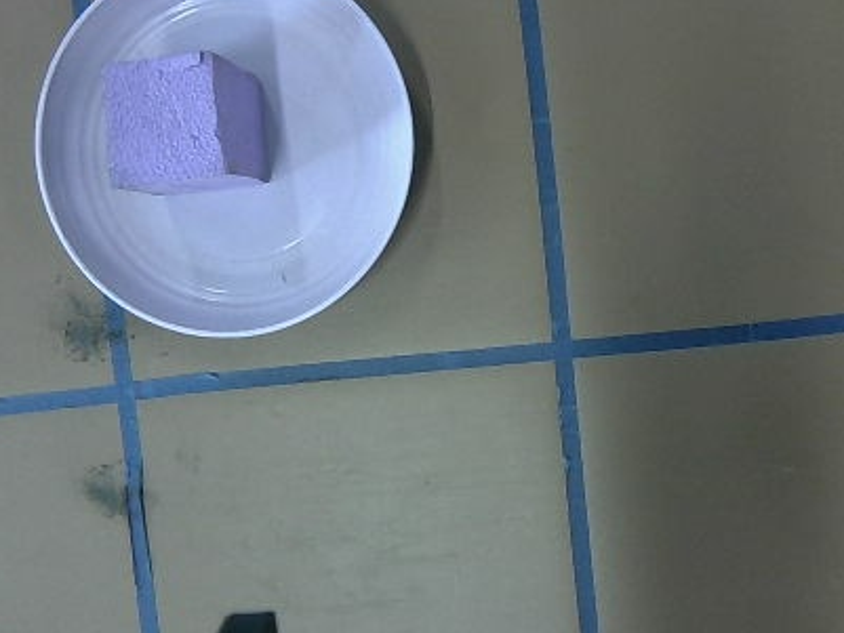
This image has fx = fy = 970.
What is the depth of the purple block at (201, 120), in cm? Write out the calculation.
Actual span ≈ 7.6 cm
Edge pixels: (107, 128), (261, 116)
Span in pixels = √((261 − 107)² + (128 − 116)²) = 154 px
Distance = focal length × actual span / span in pixels = 970 × 7.6 / 154 = 47.9 cm
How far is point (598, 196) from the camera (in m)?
0.51
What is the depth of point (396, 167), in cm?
50.1
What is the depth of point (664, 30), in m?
0.51
